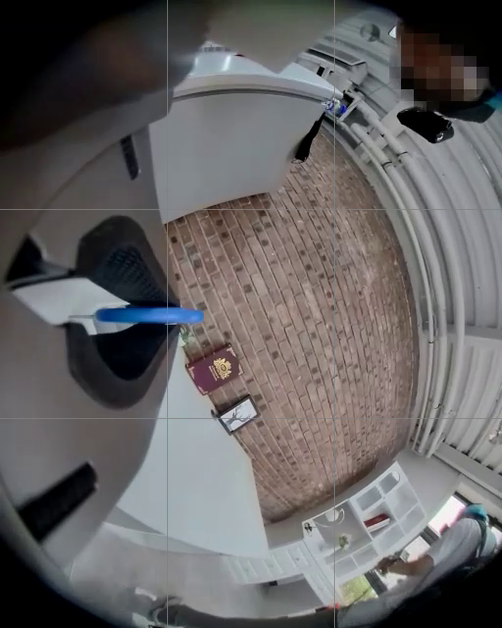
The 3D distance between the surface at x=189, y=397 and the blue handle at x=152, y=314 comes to 0.563 m.
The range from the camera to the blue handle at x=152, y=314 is 0.091 m.
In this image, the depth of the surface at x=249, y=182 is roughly 0.530 m.
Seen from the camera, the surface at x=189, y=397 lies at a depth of 0.516 m.
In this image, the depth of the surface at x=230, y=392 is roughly 0.731 m.
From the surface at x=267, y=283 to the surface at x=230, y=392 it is 0.605 m.
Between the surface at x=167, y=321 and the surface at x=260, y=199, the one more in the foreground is the surface at x=167, y=321.
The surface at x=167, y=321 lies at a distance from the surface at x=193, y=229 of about 0.759 m.
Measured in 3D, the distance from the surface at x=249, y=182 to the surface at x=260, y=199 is 0.199 m.
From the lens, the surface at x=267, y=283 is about 0.736 m away.
